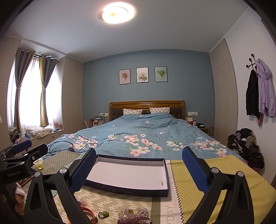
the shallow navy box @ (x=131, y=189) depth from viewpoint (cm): 23.5
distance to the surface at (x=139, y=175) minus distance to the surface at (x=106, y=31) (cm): -110.6
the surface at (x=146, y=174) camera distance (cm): 34.6
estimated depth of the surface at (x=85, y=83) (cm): 275.1
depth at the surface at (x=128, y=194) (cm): 24.0
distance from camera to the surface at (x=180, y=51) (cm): 215.0
